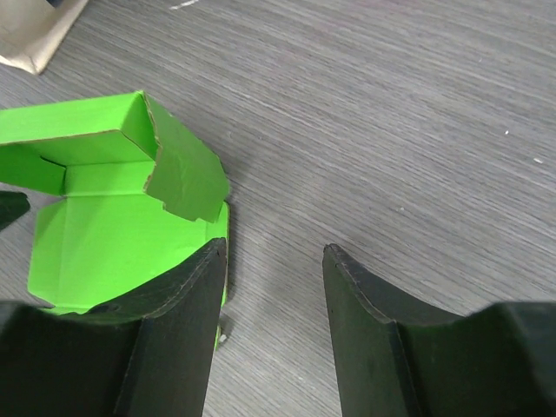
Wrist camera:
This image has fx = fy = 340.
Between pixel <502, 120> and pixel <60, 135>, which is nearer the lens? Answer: Pixel <60, 135>
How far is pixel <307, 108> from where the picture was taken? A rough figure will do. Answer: 217 mm
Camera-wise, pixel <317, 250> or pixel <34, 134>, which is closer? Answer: Pixel <34, 134>
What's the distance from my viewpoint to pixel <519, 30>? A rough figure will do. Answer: 193 mm
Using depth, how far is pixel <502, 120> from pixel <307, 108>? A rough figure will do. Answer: 111 mm
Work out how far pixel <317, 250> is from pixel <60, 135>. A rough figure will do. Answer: 143 mm
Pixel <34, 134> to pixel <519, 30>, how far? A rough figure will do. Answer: 261 mm
